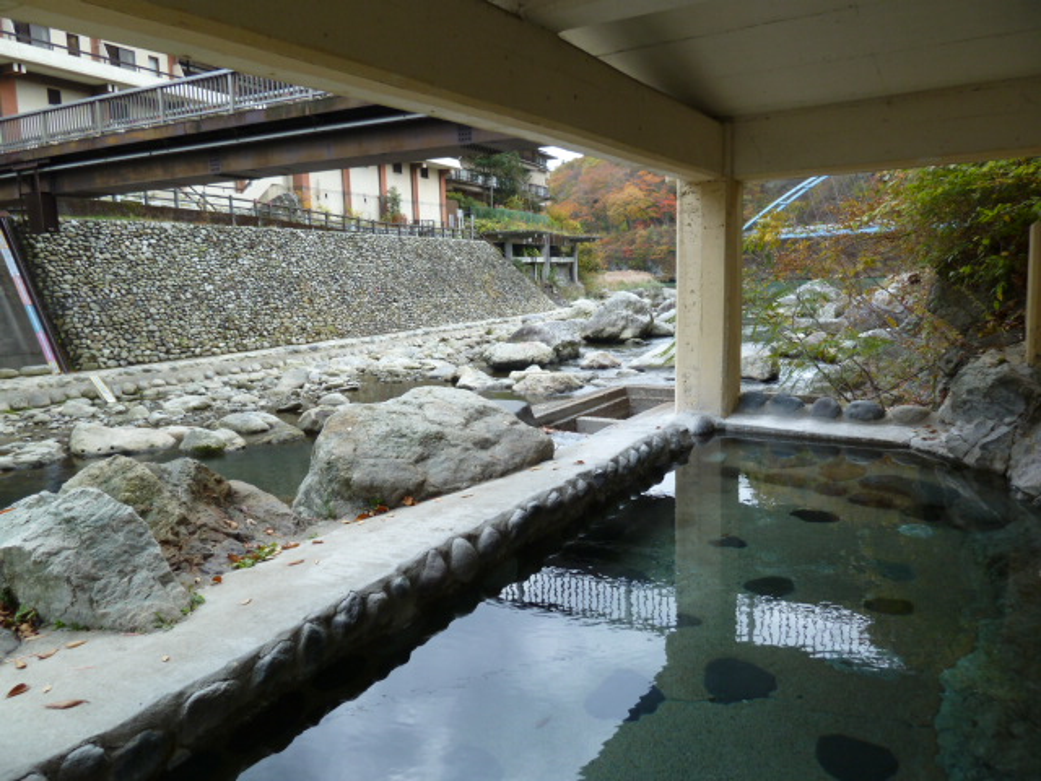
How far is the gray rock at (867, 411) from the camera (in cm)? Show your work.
Edge pixels: (844, 411), (885, 411)
Physical span: about 39.8 cm
Apparent span = 885 - 844 = 41 px
Focal length: about 720 px
Depth = focal length * physical span / apparent span = 720 * 39.8 / 41 = 698.9 cm
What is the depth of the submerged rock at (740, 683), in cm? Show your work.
Edge pixels: (704, 686), (775, 677)
Physical span: about 30.1 cm
Apparent span = sqrt((775 - 704)^2 + (686 - 677)^2) = 72 px
Depth = focal length * physical span / apparent span = 720 * 30.1 / 72 = 301.0 cm
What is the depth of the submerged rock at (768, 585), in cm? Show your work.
Edge pixels: (743, 586), (794, 587)
Physical span: about 28.3 cm
Apparent span = sqrt((794 - 743)^2 + (587 - 586)^2) = 51 px
Depth = focal length * physical span / apparent span = 720 * 28.3 / 51 = 399.5 cm
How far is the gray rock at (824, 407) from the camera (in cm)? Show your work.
Edge pixels: (810, 408), (842, 408)
Physical span: about 32.2 cm
Apparent span = 842 - 810 = 32 px
Depth = focal length * physical span / apparent span = 720 * 32.2 / 32 = 724.5 cm
